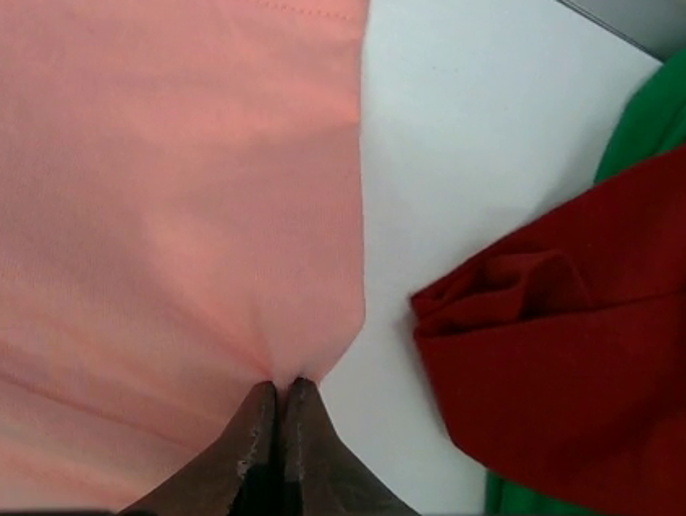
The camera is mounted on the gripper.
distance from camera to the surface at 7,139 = 12.7 cm.
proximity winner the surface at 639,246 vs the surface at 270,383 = The surface at 270,383.
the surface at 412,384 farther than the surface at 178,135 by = 8.6 cm.
